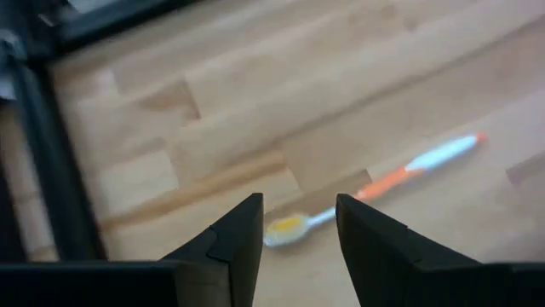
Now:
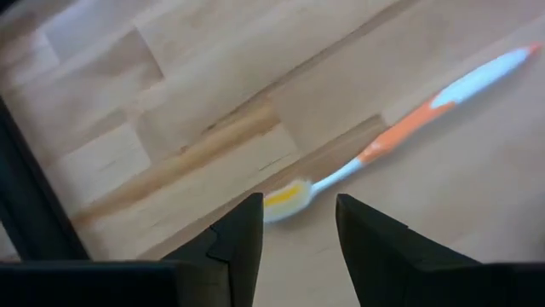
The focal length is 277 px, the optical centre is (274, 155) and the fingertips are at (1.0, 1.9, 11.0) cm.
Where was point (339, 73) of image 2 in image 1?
[338, 134]
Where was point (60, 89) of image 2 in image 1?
[114, 115]
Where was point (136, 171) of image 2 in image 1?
[164, 190]
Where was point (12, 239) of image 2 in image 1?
[54, 233]
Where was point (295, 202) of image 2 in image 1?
[293, 232]
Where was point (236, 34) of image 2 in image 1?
[263, 94]
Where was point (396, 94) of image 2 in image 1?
[380, 156]
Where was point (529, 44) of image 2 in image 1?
[478, 134]
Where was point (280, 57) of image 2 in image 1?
[294, 116]
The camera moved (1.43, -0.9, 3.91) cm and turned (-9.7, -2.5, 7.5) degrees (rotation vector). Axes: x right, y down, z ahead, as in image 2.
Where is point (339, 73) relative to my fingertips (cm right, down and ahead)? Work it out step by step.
Same point in image 1: (338, 134)
Lens distortion: small
With the camera's turn undone = (338, 134) rotated by (9.7, 2.5, -7.5) degrees = (346, 76)
Disparity in x = 346 − 339 = 7 px, too small to triangulate
Estimated depth ≈ 16.3 cm
Right of the camera = (x − centre x) × depth / focal length = (339 − 274) × 16.3 / 277 = 3.8 cm
Down from the camera = (y − centre y) × depth / focal length = (73 − 155) × 16.3 / 277 = -4.8 cm
Offset = (right, down, depth) − fingertips = (3.8, -4.8, 16.3) − (1.0, 1.9, 11.0) = (2.8, -6.7, 5.3) cm
Would closing now pinch that exact spot? no
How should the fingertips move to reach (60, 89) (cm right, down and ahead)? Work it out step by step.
Same point in image 1: (114, 115)
Lens distortion: small
With the camera's turn undone = (114, 115) rotated by (9.7, 2.5, -7.5) degrees = (118, 88)
Disparity in x = 118 − 60 = 58 px
Pixels from centre = 118 − 274 = -156 px
Depth = (focal length × move right − pixels from centre × move ahead) / disparity = (277 × 1.43 − (-156) × 3.91) / 58 = (396.11 − (-609.96)) / 58 = 1006.07 / 58 = 17.3 cm
Right of the camera ≈ -13.6 cm
Down from the camera ≈ -4.3 cm
Offset = (right, down, depth) − fingertips = (-13.6, -4.3, 17.3) − (1.0, 1.9, 11.0) = (-14.6, -6.2, 6.3) cm
Would closing now pinch that exact spot? no
